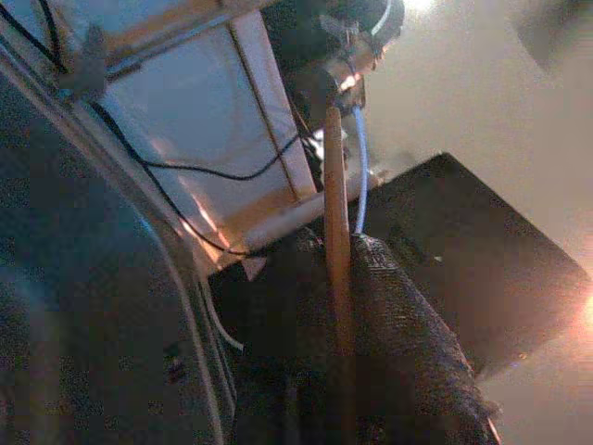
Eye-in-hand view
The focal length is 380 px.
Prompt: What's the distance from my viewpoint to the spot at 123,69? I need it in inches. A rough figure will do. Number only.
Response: 15

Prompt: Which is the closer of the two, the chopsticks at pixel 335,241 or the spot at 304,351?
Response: spot at 304,351

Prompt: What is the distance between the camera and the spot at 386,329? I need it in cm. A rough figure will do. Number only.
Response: 6

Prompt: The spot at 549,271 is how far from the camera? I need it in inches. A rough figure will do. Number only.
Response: 18

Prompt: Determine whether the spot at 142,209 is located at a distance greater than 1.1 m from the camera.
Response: No

